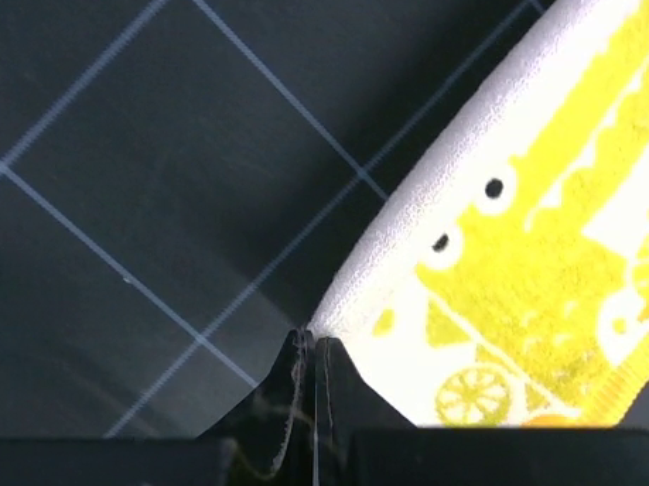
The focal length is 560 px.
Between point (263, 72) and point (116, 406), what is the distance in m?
0.161

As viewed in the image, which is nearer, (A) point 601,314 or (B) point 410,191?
(B) point 410,191

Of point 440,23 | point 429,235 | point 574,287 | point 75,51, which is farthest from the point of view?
point 574,287

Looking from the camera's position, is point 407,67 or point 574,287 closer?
point 407,67

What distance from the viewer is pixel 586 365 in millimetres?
274

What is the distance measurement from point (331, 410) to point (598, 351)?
231mm

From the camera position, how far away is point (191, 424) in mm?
254

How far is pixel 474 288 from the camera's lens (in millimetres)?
261

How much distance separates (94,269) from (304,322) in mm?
95

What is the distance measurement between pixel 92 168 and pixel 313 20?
112 mm

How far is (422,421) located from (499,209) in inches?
4.24

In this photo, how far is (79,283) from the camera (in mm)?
238

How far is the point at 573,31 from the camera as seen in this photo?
6.08 inches

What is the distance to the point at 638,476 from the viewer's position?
0.032 meters

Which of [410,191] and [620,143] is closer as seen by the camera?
[410,191]

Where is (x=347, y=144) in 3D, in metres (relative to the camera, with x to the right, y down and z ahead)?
(0.010, -0.043, 0.249)

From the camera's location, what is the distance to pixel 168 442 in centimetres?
3.4

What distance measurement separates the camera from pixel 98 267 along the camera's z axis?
0.783ft

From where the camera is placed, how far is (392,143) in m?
0.252

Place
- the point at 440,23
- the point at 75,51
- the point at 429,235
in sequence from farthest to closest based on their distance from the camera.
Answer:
the point at 440,23, the point at 75,51, the point at 429,235

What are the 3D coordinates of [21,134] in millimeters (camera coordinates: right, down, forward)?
(-123, -44, 228)

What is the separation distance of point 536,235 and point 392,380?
0.319ft

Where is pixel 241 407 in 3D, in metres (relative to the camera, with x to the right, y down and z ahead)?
(-0.014, 0.027, 0.091)
